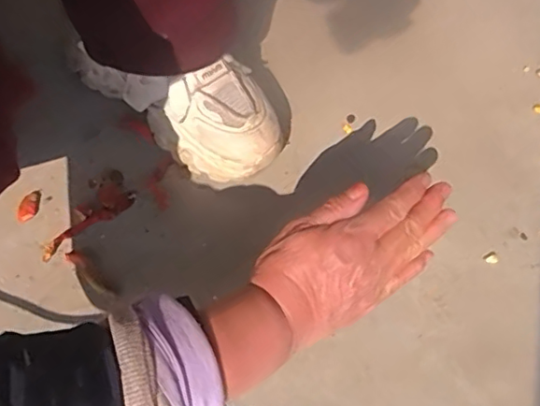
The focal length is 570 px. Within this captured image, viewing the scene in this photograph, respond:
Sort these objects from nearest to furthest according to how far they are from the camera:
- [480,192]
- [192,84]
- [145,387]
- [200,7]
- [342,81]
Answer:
[145,387]
[200,7]
[192,84]
[480,192]
[342,81]

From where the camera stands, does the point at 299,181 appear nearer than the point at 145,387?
No

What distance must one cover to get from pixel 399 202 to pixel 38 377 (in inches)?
9.56

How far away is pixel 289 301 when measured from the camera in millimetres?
359

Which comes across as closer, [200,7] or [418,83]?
[200,7]

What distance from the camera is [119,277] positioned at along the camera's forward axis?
0.507 meters

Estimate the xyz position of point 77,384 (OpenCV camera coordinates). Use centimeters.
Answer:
(-9.5, 9.0, 28.0)

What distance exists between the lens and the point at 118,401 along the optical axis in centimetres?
28.4

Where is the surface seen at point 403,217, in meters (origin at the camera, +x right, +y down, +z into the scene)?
(0.090, 0.010, 0.382)

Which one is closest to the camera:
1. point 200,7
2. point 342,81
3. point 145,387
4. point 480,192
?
point 145,387

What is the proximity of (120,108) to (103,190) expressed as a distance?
95 mm

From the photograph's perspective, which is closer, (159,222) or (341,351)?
(341,351)

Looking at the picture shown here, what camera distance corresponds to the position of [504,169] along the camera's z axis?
57.5 centimetres

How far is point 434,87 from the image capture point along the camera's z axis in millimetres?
632

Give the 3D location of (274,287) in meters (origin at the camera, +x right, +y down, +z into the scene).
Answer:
(0.003, 0.054, 0.362)

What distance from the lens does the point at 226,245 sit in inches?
20.94

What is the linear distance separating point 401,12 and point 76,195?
441 millimetres

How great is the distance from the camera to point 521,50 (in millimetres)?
656

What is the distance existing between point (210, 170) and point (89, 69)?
0.176 meters

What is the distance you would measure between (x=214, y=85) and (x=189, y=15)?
0.079 metres

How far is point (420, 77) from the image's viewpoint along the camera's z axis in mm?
637

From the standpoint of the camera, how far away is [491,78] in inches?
25.17

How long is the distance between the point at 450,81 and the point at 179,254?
1.180ft
